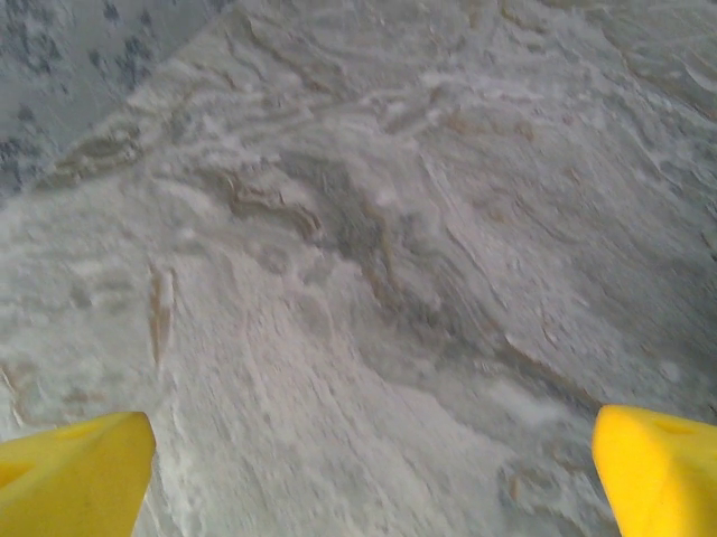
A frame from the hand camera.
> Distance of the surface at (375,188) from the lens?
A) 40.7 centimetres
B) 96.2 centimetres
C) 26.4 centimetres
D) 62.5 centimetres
C)
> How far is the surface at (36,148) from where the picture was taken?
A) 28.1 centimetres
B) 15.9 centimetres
A)
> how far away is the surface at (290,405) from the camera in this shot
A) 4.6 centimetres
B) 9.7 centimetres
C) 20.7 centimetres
C)
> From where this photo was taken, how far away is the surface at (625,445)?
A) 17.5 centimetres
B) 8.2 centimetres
B)
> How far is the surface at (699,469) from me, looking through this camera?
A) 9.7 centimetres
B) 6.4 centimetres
B)
